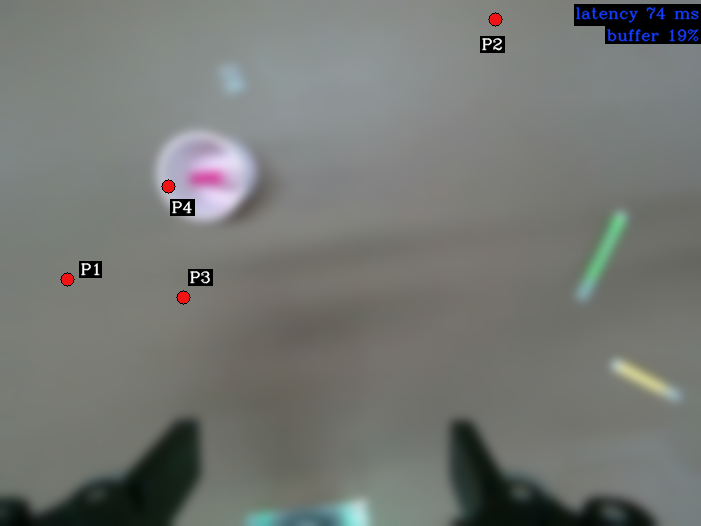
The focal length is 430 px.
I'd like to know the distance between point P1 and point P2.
Around 0.634 meters, point to point.
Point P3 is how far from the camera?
It's roughly 0.570 meters from the lens.
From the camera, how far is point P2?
0.507 meters or so.
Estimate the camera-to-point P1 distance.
Depth: 0.554 meters.
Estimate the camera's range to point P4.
0.454 meters or so.
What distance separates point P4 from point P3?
That's roughly 0.174 meters.
